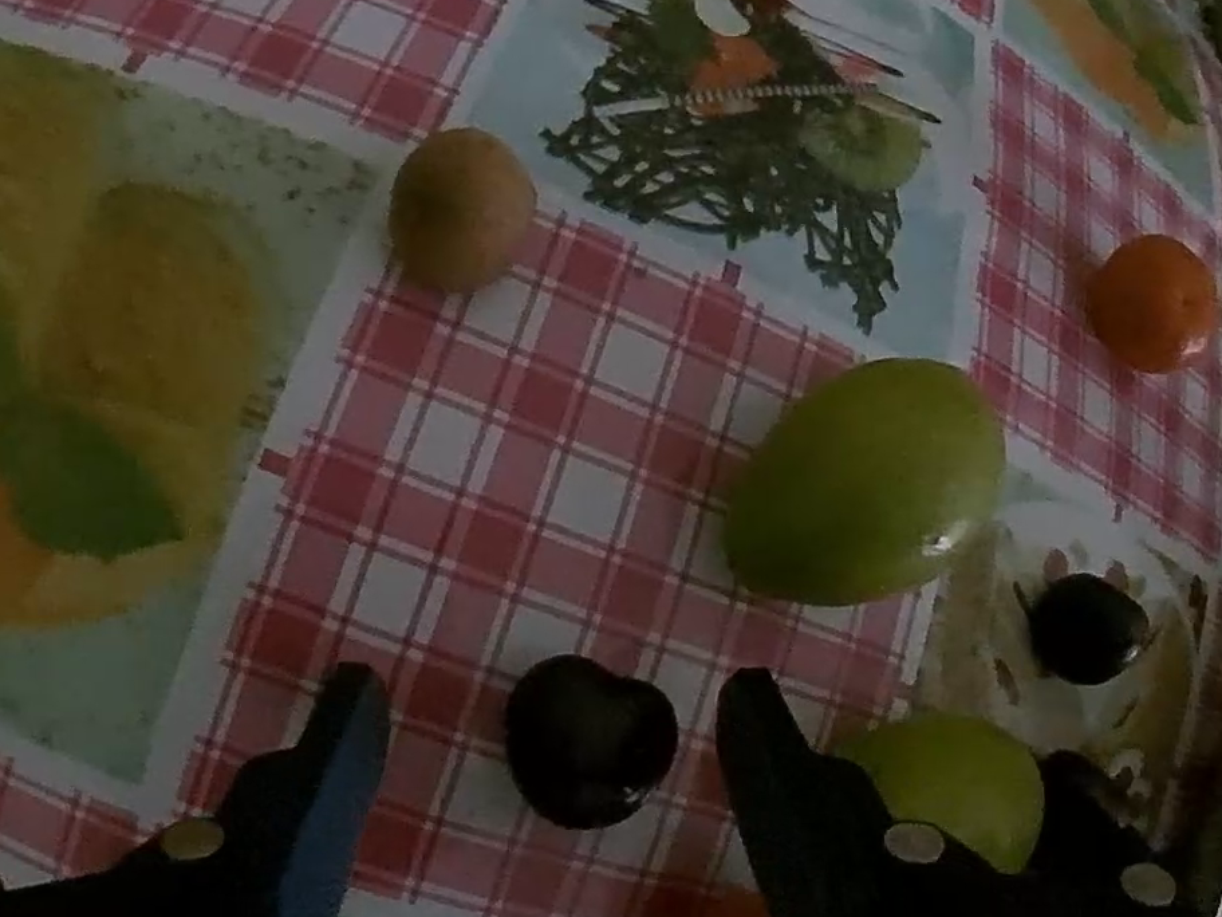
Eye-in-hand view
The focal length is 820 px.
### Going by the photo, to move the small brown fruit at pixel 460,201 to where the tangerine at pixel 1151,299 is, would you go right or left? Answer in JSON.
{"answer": "right"}

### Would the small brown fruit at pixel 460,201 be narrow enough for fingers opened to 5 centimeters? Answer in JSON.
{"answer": true}

